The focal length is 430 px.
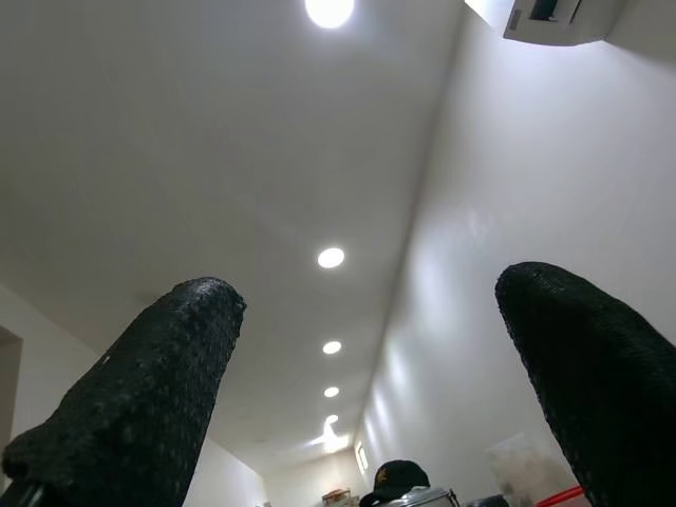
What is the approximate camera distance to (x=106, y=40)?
32.08 inches

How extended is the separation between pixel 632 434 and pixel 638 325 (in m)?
0.017

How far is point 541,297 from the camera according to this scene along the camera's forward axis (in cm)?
8.4

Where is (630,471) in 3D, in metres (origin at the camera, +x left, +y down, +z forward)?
(-0.042, 0.032, 0.061)

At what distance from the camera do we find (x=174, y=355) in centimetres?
6.9

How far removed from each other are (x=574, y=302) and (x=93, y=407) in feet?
0.255

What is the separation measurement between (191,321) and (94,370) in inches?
0.73

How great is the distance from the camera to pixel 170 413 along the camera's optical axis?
0.066 m

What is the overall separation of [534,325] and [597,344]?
0.018 m

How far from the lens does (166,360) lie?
0.219 ft

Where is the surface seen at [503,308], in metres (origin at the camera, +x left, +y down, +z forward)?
(-0.039, 0.014, 0.102)

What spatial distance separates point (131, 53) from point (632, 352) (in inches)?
38.35

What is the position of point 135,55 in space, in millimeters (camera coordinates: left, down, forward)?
(402, -378, 832)

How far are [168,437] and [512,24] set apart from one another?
0.651 m

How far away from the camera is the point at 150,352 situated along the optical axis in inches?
2.59

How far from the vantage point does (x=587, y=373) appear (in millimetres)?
69

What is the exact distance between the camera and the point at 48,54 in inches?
31.99

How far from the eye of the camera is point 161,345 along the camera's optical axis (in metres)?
0.068
